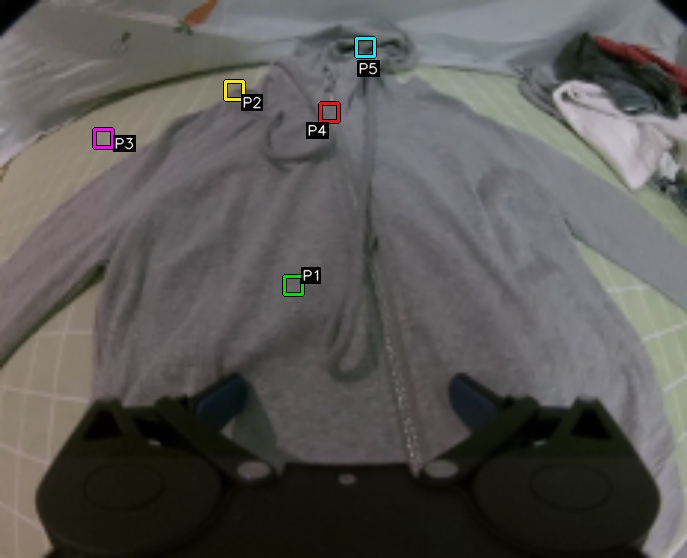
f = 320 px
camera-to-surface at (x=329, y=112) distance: 27.1 centimetres.
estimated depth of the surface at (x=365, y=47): 33.2 centimetres.
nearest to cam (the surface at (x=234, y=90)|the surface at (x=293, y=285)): The surface at (x=293, y=285).
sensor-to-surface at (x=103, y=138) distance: 28.9 centimetres.
